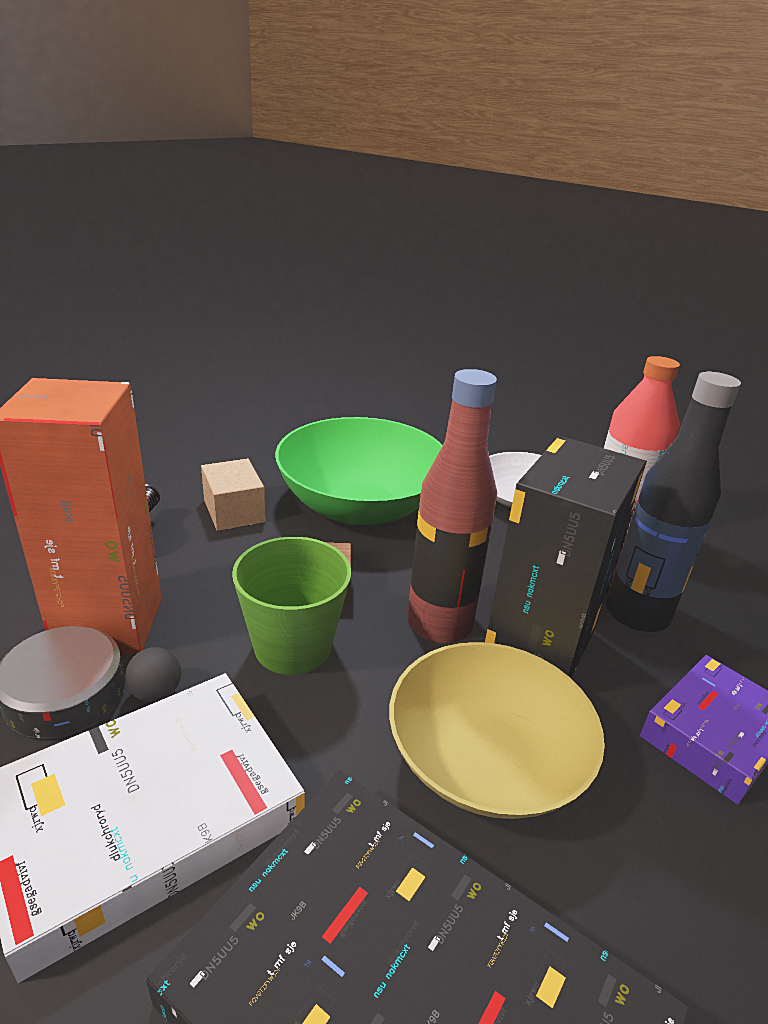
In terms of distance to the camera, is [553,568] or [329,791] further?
[553,568]

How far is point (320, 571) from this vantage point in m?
0.571

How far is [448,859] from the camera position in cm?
39.6

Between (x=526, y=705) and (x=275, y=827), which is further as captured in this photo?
(x=526, y=705)

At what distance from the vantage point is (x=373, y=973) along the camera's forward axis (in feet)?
1.126

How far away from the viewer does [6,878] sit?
14.57 inches

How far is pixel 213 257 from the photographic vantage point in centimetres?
167.8

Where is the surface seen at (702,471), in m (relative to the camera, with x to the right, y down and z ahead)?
(0.251, -0.032, 0.537)

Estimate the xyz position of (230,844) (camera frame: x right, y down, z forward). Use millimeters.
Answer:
(-92, 199, 407)

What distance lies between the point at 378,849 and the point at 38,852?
0.629 feet

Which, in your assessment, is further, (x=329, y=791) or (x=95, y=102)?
(x=95, y=102)

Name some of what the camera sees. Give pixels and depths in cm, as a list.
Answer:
- can [60, 681]: 48.0 cm
- bottle [673, 512]: 55.2 cm

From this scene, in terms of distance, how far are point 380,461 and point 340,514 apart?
5.96 inches

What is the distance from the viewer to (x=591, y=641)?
1.976ft

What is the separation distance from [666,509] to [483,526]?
0.507 ft

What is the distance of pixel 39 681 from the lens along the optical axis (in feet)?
1.572

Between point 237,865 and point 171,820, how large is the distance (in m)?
0.050

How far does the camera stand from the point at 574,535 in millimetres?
469
